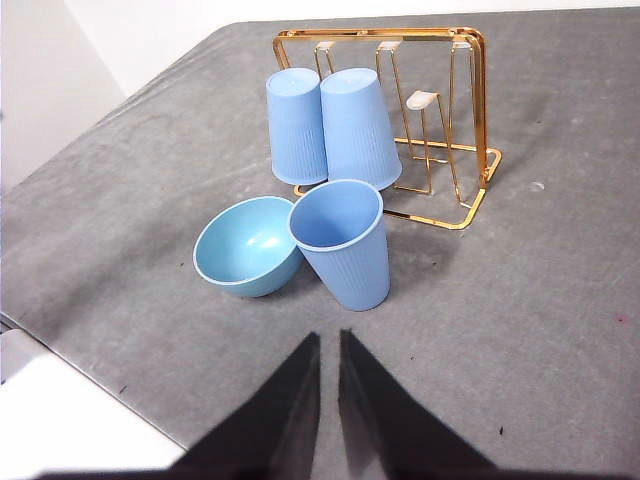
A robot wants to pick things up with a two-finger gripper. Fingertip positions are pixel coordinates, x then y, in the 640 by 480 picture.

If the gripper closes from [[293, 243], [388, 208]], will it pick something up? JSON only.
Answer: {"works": true}

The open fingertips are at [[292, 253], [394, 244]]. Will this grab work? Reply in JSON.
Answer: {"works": true}

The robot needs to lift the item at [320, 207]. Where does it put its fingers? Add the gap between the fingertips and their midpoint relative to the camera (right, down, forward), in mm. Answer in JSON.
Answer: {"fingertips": [[294, 253], [391, 215]], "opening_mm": 90, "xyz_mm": [13, -4, 391]}

